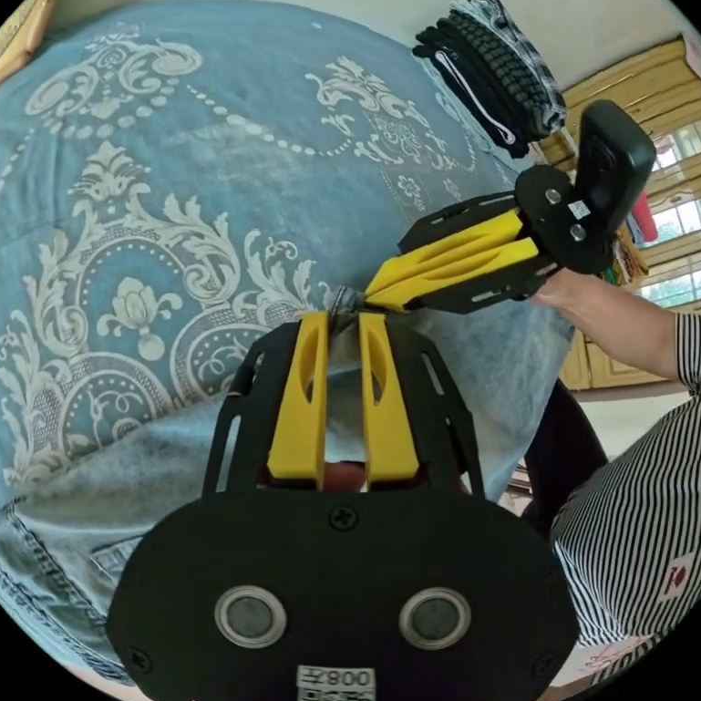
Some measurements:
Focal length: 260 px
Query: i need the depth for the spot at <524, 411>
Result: About 16.1 in from the camera.
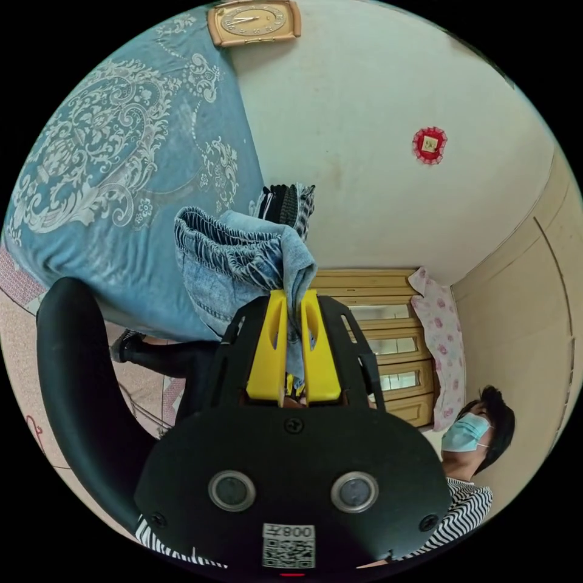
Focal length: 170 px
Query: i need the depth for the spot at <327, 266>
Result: About 105.0 in from the camera.
